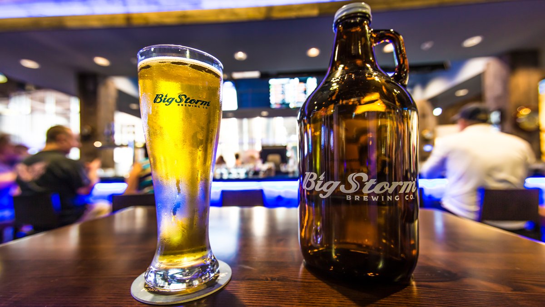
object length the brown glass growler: 28 centimeters
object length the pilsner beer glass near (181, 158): 25 centimeters
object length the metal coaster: 9 centimeters
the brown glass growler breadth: 12 centimeters
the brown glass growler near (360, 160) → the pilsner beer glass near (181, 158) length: 18 centimeters
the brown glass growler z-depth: 30 centimeters
